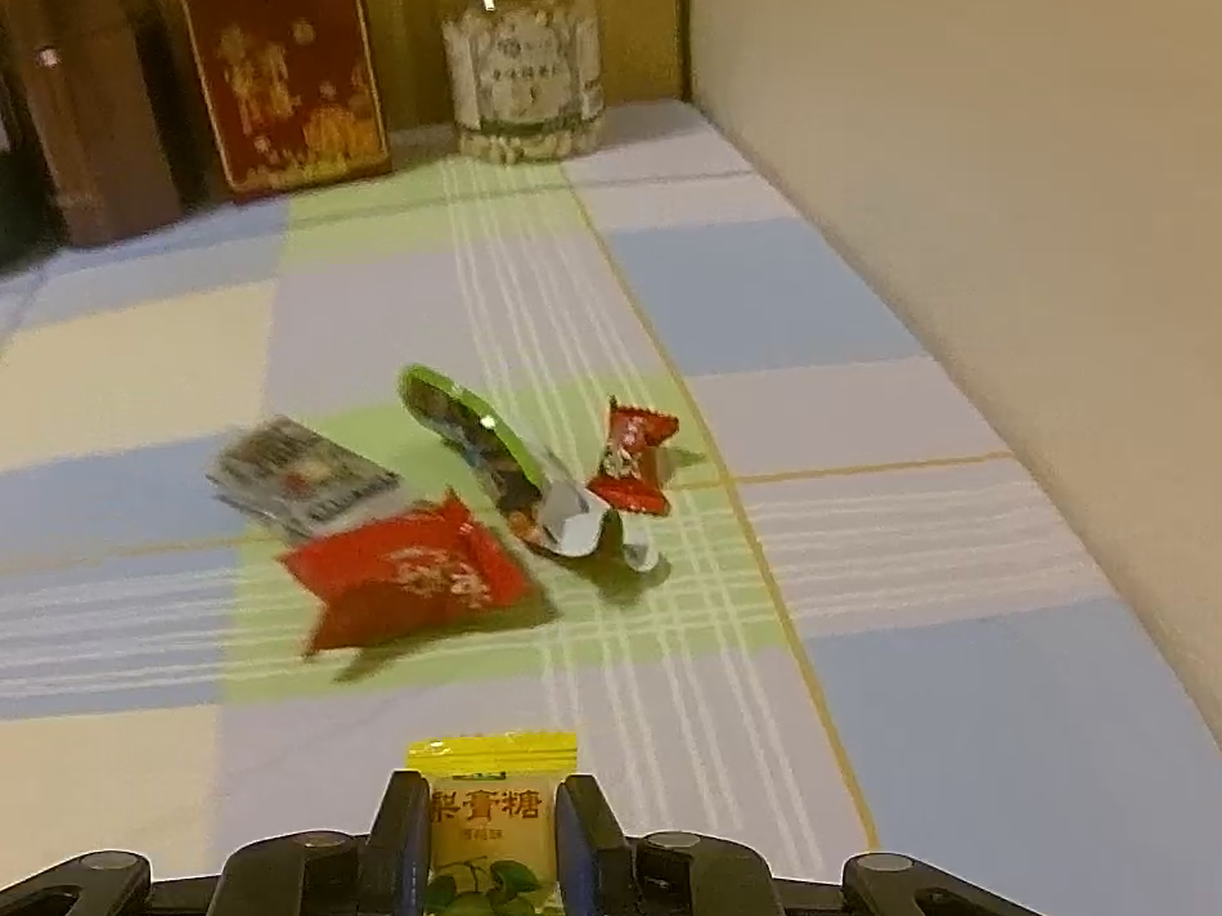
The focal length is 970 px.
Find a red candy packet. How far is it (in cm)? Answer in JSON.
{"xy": [426, 567], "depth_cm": 28.3}
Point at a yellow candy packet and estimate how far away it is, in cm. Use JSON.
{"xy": [490, 888], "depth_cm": 13.0}
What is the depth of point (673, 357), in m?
0.400
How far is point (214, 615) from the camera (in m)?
0.316
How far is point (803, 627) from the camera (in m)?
0.284
